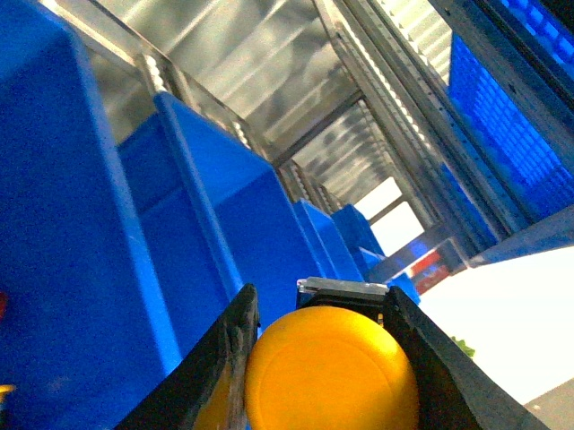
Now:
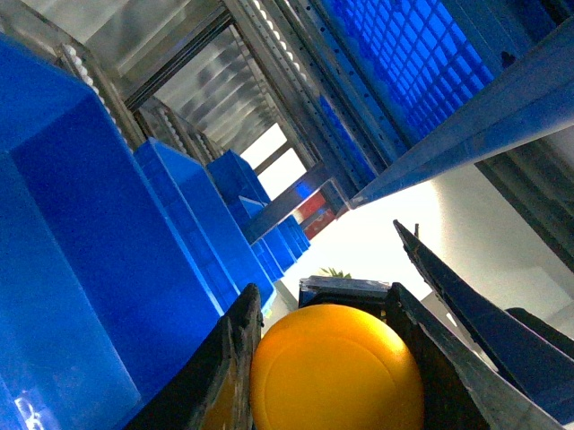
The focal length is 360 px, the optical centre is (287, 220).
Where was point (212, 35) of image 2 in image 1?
[344, 109]
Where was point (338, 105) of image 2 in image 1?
[461, 176]
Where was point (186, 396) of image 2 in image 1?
on the gripper
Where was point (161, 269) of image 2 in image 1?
hidden
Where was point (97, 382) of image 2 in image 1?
hidden
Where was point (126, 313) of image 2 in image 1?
hidden
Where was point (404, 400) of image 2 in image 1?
on the gripper
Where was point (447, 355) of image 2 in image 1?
on the gripper
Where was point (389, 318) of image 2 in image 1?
on the gripper
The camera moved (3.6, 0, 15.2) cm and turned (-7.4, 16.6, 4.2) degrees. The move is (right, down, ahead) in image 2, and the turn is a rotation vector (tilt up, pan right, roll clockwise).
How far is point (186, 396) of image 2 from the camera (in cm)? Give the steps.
Match in image 1: it moves with the camera, so can't triangulate
Depth ≈ 6.4 cm
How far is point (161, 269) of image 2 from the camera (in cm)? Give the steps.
Match in image 1: hidden, so can't triangulate
Depth ≈ 47.4 cm
